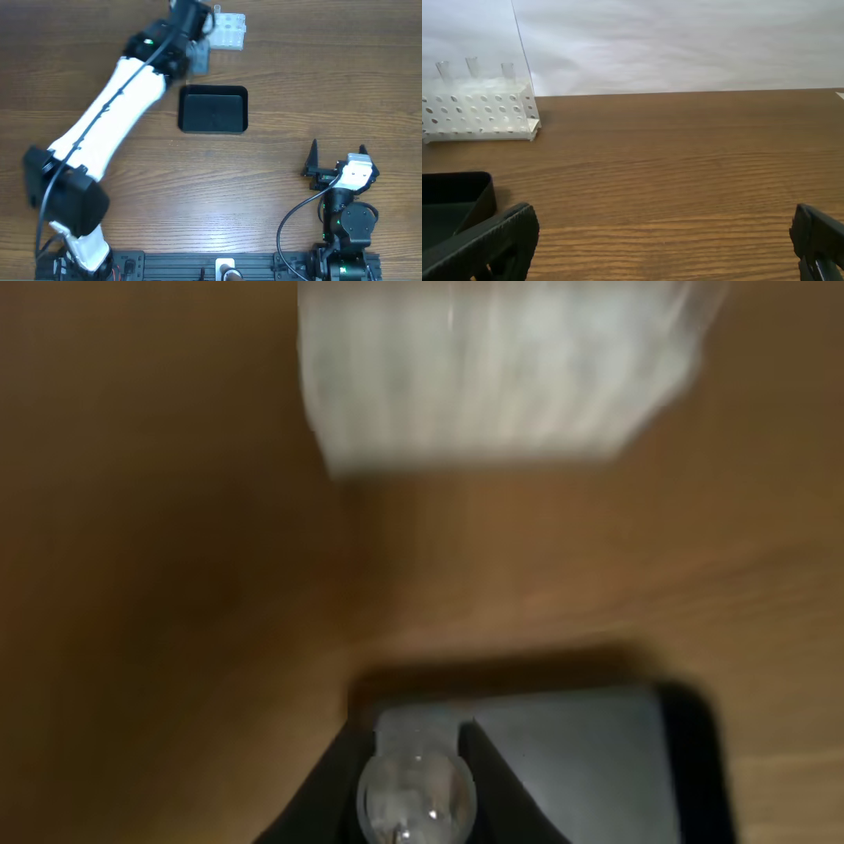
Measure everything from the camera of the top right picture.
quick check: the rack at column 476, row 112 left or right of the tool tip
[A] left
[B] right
A
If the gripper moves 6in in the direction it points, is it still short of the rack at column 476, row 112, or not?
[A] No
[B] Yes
B
